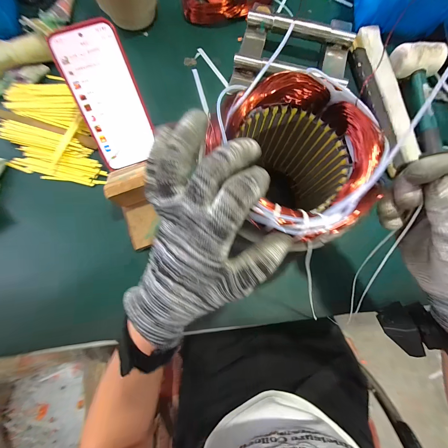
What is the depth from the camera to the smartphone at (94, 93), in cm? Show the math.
Edges: (75, 23), (133, 165)
Actual span across the line of sight ~ 20.2 cm
Span in pixels = sqrt((133 - 75)**2 + (165 - 23)**2) = 153 px
Focal length ~ 220 px
Depth = focal length * actual span / span in pixels = 220 * 20.2 / 153 = 29.0 cm
